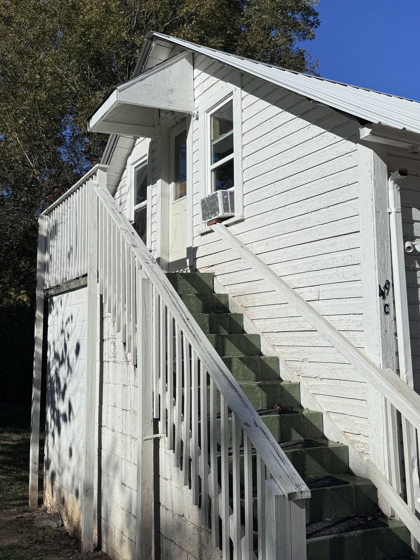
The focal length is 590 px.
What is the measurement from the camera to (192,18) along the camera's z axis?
17.4 m

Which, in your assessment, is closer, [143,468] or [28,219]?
[143,468]

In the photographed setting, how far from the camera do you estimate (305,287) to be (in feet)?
18.8

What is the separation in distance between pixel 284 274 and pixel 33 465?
4.34m

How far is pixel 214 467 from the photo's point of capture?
3.87 metres

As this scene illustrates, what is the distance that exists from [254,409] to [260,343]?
2.62 m

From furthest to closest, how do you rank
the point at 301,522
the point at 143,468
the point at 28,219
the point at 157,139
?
the point at 28,219 → the point at 157,139 → the point at 143,468 → the point at 301,522

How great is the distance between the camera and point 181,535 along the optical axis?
14.4ft

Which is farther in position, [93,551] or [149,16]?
[149,16]

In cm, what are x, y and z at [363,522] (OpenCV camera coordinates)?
(111, 174, 447)

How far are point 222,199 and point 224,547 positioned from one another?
164 inches

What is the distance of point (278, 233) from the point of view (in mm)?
6186

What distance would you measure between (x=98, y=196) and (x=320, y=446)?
11.1 feet

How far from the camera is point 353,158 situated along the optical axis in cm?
513

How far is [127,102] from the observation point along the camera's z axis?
769 cm

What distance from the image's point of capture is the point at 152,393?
489 cm

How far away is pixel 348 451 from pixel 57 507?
3948mm

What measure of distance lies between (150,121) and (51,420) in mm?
4605

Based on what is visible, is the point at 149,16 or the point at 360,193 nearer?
the point at 360,193

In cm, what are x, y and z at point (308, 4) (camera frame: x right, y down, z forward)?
(329, -925, 1970)

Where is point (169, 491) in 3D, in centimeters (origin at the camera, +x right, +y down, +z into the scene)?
(-31, 161, 462)

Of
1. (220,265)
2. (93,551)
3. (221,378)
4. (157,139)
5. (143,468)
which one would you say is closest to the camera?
(221,378)

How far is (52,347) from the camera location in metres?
8.00
